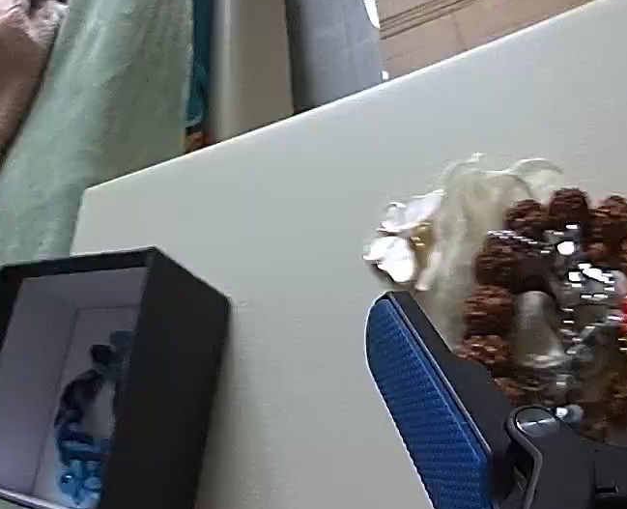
Prompt: checking depth order, pixel x=116, y=417 or pixel x=177, y=416 nearer the camera?
Response: Pixel x=116, y=417, I think.

Prompt: checking depth order, pixel x=591, y=216 or pixel x=411, y=288 nearer the camera?
Response: Pixel x=591, y=216, I think.

Prompt: checking depth order, pixel x=365, y=102 or pixel x=153, y=324 nearer the camera?
Response: Pixel x=153, y=324, I think.

Prompt: Depth to pixel x=344, y=278, please.
Response: The camera is 25.5 centimeters from pixel x=344, y=278.

Prompt: Based on this photo, what's the distance between pixel x=365, y=102 and pixel x=344, y=278?
Response: 9.2 centimeters

